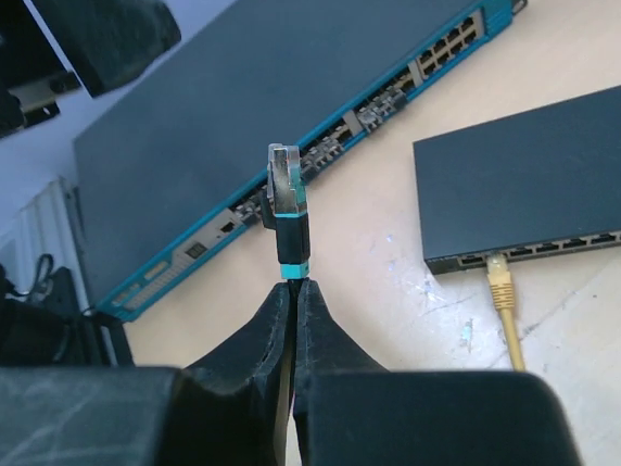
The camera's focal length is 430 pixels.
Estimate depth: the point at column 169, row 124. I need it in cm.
45.5
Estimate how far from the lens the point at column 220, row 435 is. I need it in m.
0.047
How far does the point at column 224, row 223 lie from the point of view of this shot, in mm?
373
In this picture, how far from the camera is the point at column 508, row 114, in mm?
323
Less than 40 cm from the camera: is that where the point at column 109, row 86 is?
Yes
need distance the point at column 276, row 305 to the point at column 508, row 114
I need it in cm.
28.2
